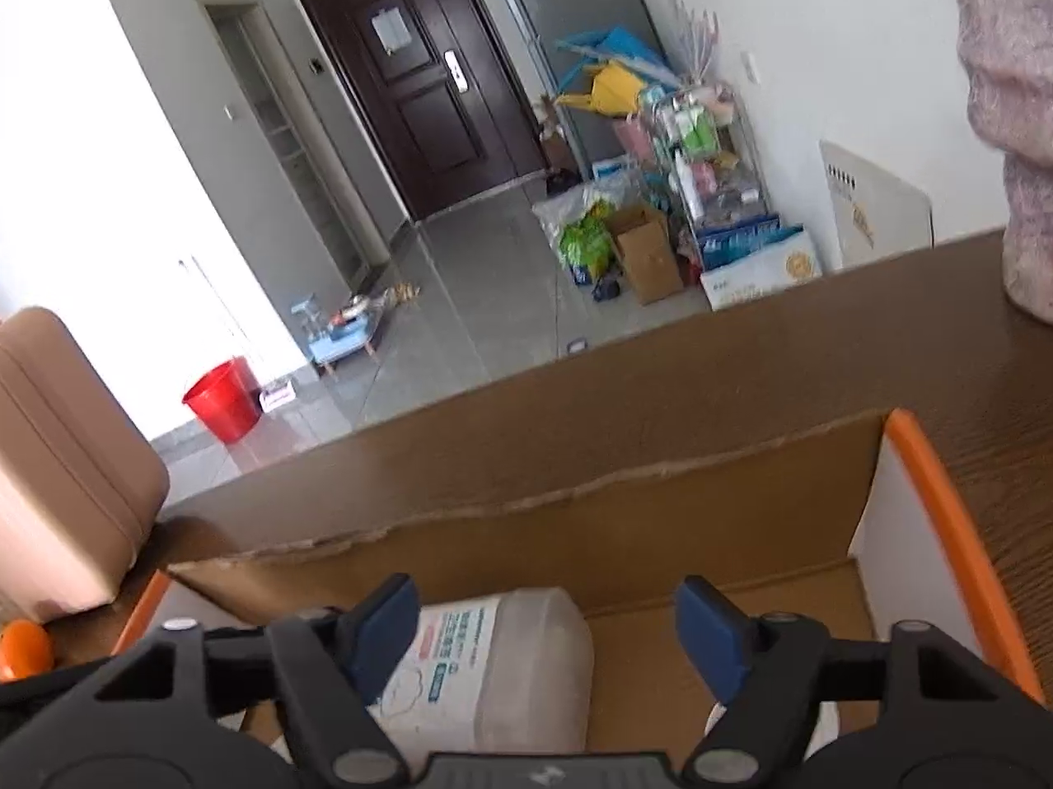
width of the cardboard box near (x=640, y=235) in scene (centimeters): 18
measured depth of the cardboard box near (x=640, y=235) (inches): 74
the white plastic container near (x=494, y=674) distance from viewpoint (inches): 7
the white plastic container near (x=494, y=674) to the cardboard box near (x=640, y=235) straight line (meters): 1.88
